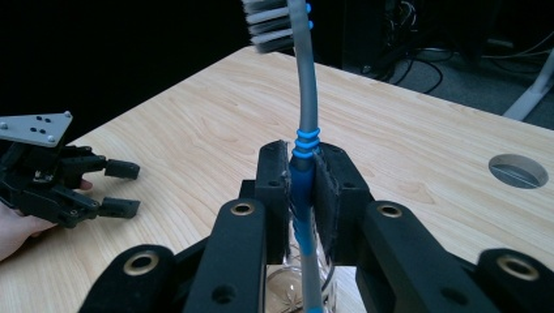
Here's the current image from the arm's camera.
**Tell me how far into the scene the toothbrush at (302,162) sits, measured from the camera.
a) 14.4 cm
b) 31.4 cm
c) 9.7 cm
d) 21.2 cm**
c

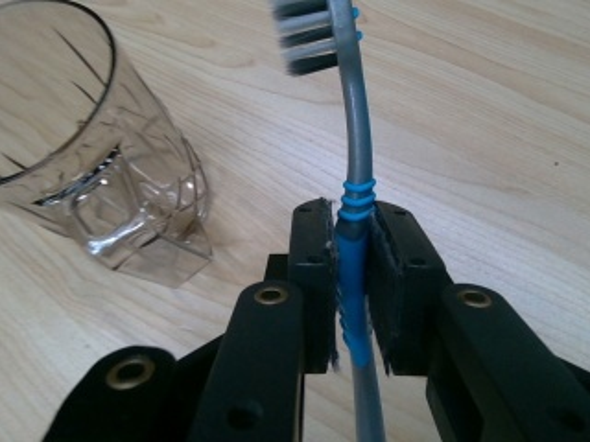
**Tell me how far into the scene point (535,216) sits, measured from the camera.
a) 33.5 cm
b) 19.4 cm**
b

